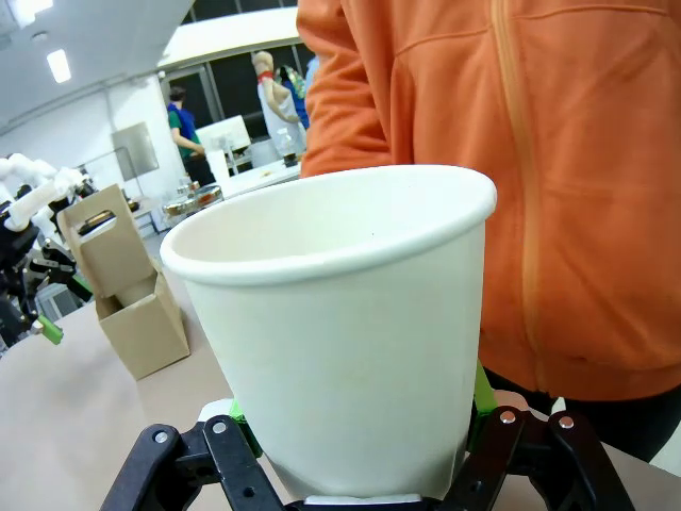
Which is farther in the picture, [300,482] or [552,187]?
[552,187]

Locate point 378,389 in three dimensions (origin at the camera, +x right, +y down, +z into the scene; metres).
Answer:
(0.007, 0.024, 0.073)

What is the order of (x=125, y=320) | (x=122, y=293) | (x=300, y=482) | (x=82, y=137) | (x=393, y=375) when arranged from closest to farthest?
(x=393, y=375), (x=300, y=482), (x=125, y=320), (x=122, y=293), (x=82, y=137)

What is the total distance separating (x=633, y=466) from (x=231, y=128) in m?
5.180

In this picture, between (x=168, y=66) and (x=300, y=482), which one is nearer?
(x=300, y=482)

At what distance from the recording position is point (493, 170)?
0.779 feet

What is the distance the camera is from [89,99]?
4810 millimetres

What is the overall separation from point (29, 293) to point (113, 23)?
3998 mm

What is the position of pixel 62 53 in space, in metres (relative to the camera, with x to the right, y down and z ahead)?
(-2.914, -2.211, 2.846)

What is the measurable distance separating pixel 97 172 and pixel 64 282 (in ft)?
19.798

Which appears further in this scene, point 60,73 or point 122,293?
point 60,73

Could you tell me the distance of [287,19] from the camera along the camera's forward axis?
6.029 m

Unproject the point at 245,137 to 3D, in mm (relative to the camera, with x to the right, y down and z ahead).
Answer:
(-1274, -1697, 4880)

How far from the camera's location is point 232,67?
595.7 cm

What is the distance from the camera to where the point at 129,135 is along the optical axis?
17.501ft

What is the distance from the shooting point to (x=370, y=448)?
0.081 m

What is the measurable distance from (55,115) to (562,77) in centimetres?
665.8

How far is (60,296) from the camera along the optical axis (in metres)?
1.777

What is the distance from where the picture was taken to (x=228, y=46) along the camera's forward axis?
5624mm

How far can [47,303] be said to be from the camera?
64.57 inches

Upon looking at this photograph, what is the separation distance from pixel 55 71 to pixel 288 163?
3.741 metres

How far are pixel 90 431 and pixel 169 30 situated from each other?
4.943 metres

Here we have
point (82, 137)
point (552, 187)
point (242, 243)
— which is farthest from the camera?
point (82, 137)
